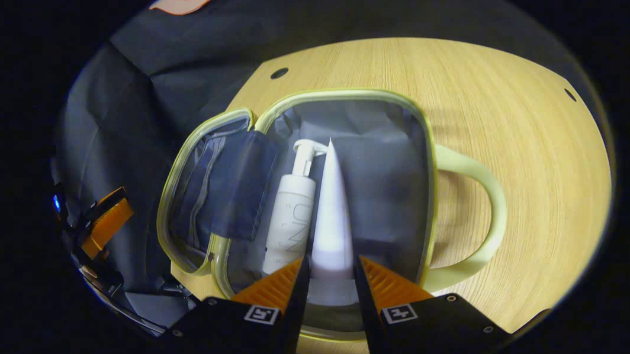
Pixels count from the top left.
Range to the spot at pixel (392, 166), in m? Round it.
0.22 meters.
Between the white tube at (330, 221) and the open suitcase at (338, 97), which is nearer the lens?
The white tube.
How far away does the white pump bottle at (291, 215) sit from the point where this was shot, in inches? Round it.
8 inches.
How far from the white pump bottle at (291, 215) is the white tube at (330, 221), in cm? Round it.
6 centimeters.
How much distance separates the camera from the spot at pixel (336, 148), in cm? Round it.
25 centimeters.
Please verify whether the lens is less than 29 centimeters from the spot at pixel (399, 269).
Yes.
